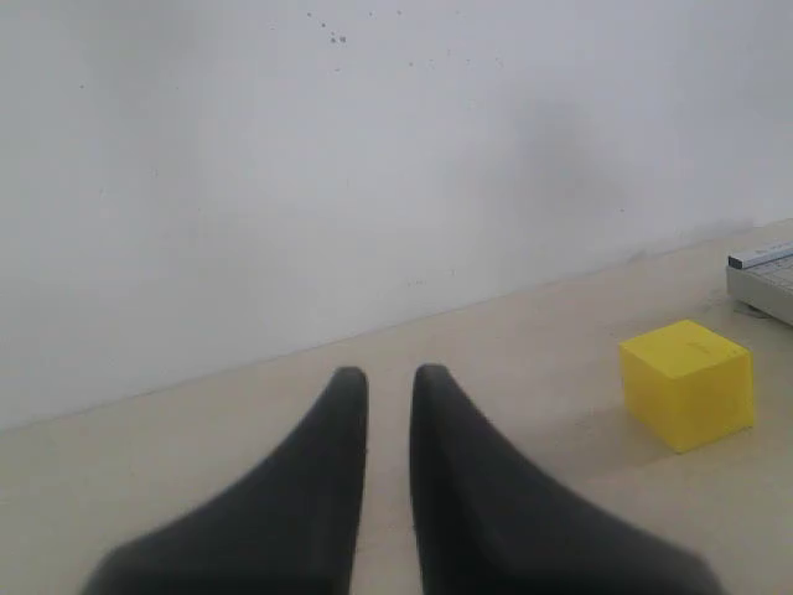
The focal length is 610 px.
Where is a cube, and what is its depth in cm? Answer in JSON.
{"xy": [688, 383], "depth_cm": 40.4}
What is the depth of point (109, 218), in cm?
61.5
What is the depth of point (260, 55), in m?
0.588
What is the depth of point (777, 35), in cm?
66.3
